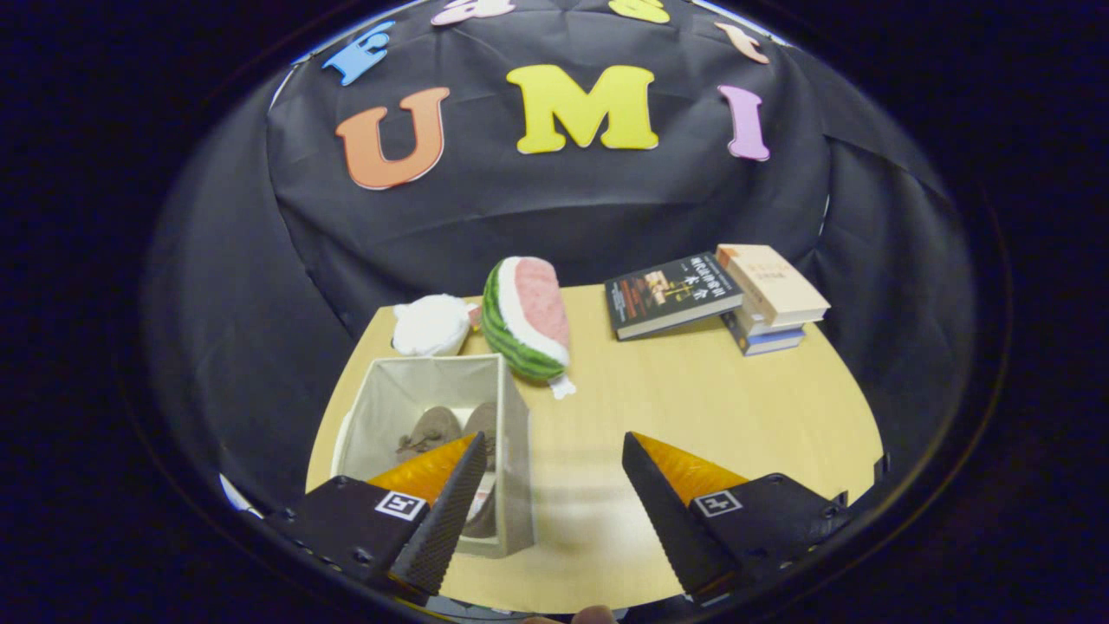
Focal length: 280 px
Carrying the dark book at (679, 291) to the box at (410, 384) means a horizontal move to the left in the frame.
The position of the dark book at (679, 291), relative to the watermelon plush toy at (525, 326) in the camera's left/right, up/down and forward/back directions, is 29.1 centimeters to the right, 7.4 centimeters up and 9.4 centimeters forward.
